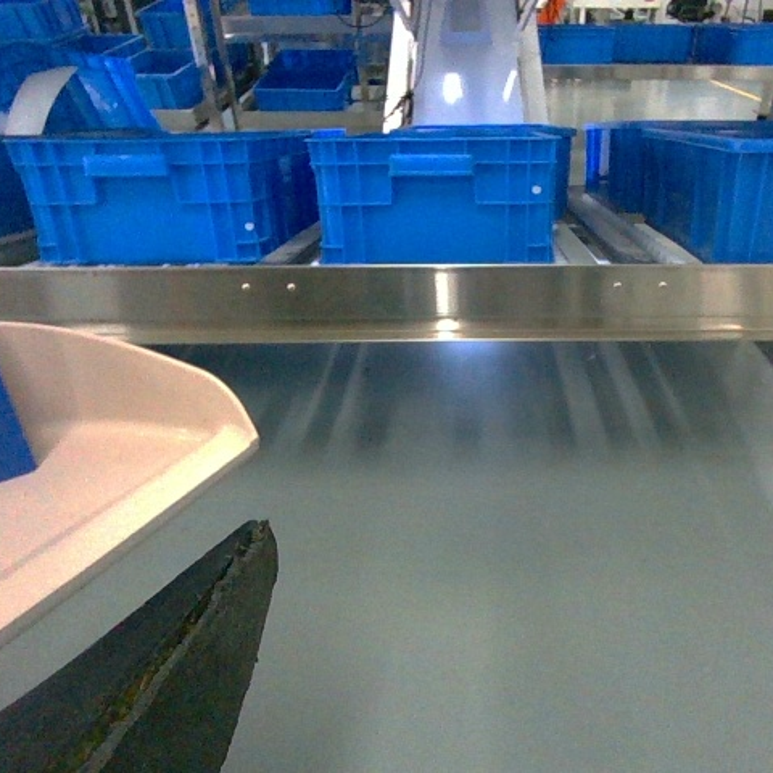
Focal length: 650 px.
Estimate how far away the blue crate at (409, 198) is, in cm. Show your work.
Physical span ≈ 29.9 cm
Edge pixels: (319, 198), (554, 198)
Span in the image = 554 - 319 = 235 px
Depth = focal length * physical span / span in the image = 650 * 29.9 / 235 = 82.7 cm
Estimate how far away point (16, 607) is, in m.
0.218
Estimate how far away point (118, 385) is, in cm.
31.1
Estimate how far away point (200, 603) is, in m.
0.078
